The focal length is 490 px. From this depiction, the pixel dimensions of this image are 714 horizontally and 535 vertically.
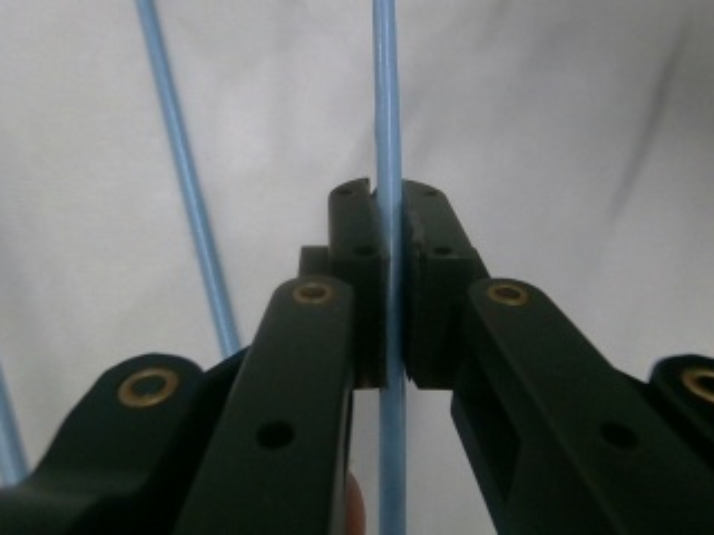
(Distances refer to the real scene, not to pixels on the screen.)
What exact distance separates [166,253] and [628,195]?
146 mm

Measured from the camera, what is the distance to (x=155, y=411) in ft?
0.188

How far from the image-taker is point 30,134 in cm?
11.8

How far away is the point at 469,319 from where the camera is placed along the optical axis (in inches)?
3.06

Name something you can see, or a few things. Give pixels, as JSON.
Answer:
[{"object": "thin blue wire hanger", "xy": [389, 134]}]

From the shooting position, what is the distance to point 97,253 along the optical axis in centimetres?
11.5

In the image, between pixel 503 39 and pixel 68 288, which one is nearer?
pixel 68 288

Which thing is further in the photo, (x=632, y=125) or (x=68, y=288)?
(x=632, y=125)

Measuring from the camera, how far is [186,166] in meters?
0.125

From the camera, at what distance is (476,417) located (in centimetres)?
8.0

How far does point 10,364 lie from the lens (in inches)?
4.12

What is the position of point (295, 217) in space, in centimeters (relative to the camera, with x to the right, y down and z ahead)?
(-1.6, -1.3, 13.0)

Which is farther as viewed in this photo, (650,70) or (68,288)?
(650,70)

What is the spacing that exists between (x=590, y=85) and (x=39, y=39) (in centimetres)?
17.1

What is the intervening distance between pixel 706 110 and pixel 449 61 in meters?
0.105

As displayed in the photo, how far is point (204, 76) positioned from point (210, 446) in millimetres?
113

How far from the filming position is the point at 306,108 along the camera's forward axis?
0.457ft

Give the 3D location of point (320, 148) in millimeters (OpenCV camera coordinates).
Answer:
(-10, -34, 137)
